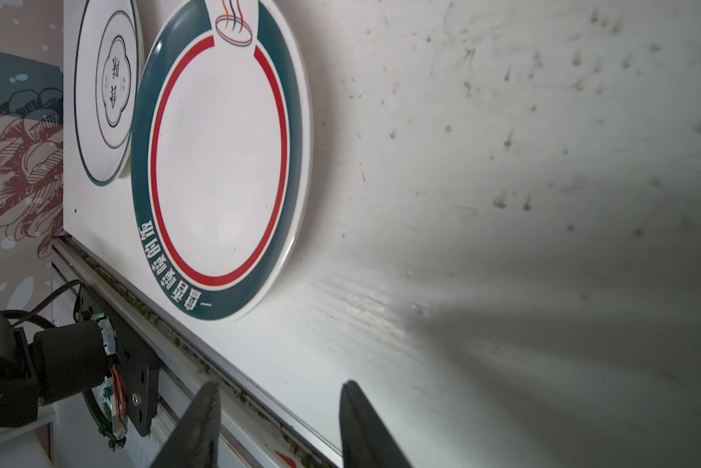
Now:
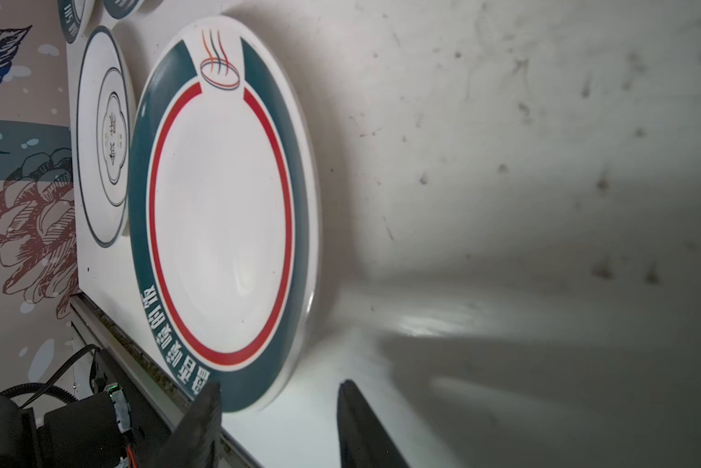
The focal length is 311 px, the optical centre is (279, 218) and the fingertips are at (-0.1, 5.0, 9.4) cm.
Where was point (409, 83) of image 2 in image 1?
[391, 57]
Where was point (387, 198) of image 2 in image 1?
[364, 149]
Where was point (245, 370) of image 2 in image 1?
[230, 289]
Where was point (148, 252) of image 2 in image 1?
[148, 190]
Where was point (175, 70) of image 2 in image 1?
[191, 21]
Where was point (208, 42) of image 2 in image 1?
out of view
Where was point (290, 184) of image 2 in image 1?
[288, 132]
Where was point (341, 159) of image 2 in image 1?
[331, 115]
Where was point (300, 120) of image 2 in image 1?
[304, 78]
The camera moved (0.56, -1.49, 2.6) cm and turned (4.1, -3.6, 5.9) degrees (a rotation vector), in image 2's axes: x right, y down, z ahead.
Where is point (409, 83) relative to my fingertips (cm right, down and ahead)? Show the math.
Match in image 1: (391, 57)
Lens distortion: small, but non-square pixels can throw off triangulation
Estimated depth ~ 8.8 cm
Right of the camera ~ 3.7 cm
Down from the camera ~ -3.6 cm
From the fingertips = (right, down, depth) - fingertips = (3.7, -3.6, 8.8) - (-0.1, 5.0, 9.4) = (3.8, -8.6, -0.6) cm
Between the fingers? no
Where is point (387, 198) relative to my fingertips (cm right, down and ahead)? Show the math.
Match in image 1: (364, 149)
Lens distortion: small, but non-square pixels can throw off triangulation
Estimated depth ~ 9.7 cm
Right of the camera = (x - centre x) * depth / focal length = (387 - 279) * 9.7 / 311 = 3.4 cm
Down from the camera = (y - centre y) * depth / focal length = (198 - 218) * 9.7 / 311 = -0.6 cm
From the fingertips = (right, down, depth) - fingertips = (3.4, -0.6, 9.7) - (-0.1, 5.0, 9.4) = (3.5, -5.6, 0.3) cm
Between the fingers? no
